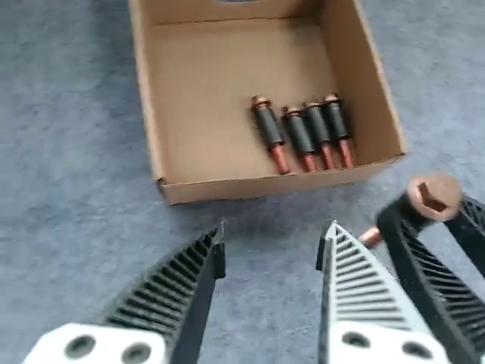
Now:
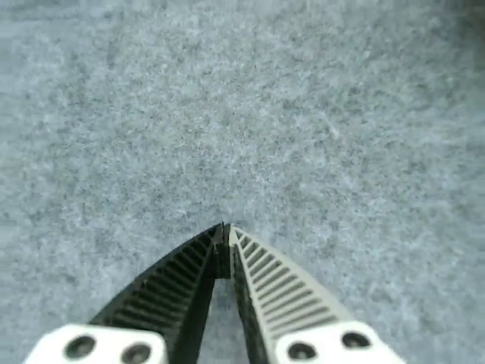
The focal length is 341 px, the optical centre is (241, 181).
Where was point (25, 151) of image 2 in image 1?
out of view
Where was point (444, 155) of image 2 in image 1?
hidden
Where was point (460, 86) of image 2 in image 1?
hidden
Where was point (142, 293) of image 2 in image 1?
on the gripper
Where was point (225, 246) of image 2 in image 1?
on the gripper
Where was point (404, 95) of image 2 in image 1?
hidden
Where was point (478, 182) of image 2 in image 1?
hidden
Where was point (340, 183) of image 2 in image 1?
hidden
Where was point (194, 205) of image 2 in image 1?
hidden
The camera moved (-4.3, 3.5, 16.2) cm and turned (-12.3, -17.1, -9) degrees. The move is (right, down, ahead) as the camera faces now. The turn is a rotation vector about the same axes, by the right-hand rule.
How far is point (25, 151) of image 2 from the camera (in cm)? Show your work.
Match in image 1: out of view, so can't triangulate
Depth ≈ 14.8 cm
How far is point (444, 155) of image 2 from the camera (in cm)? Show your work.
Match in image 1: hidden, so can't triangulate
Depth ≈ 12.1 cm
